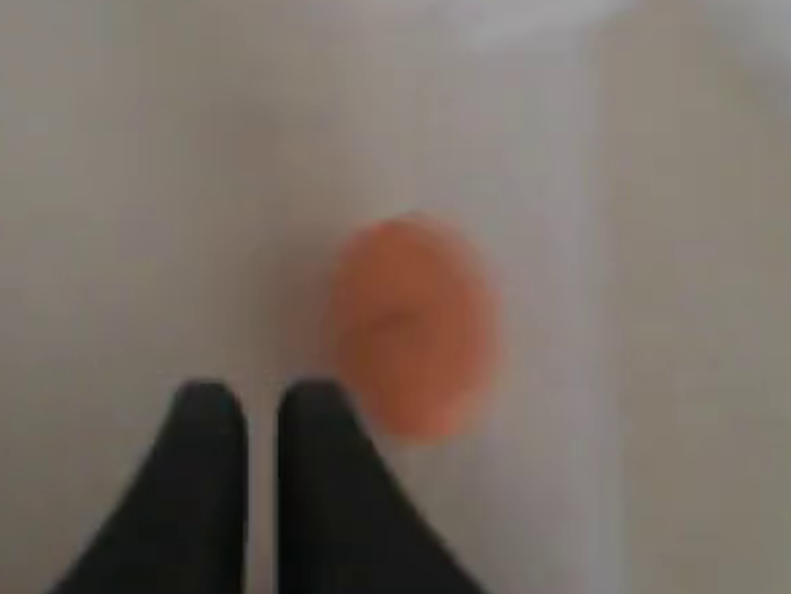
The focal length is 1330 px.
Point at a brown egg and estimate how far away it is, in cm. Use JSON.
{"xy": [408, 298], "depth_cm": 31.8}
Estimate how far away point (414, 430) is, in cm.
33.0
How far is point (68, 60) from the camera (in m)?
0.33
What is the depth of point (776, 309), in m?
0.42
